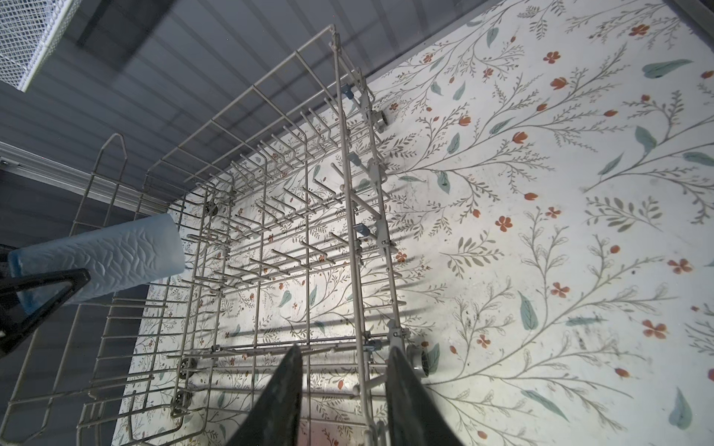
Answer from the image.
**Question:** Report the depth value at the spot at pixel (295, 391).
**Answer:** Its depth is about 7.2 cm.

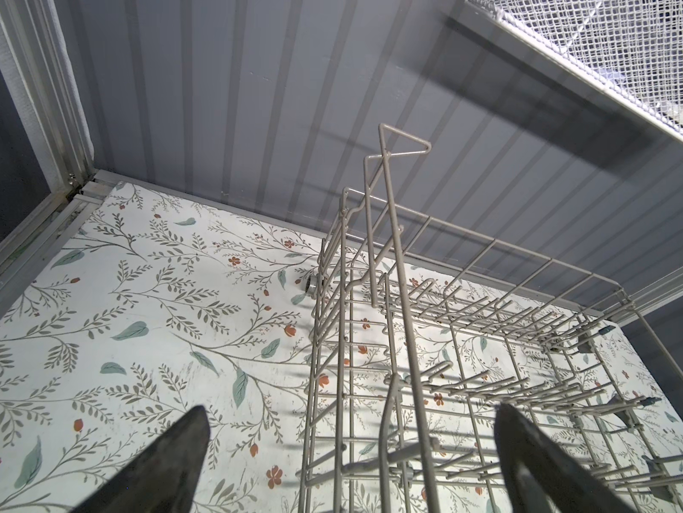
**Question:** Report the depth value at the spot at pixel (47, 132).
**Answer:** Its depth is about 39.4 cm.

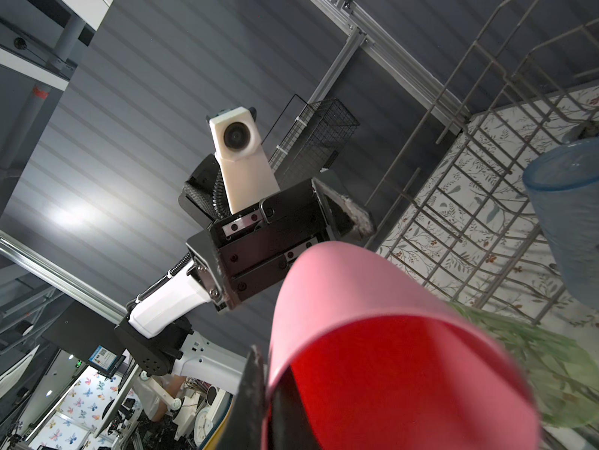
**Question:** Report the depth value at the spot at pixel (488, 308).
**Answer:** Its depth is about 42.2 cm.

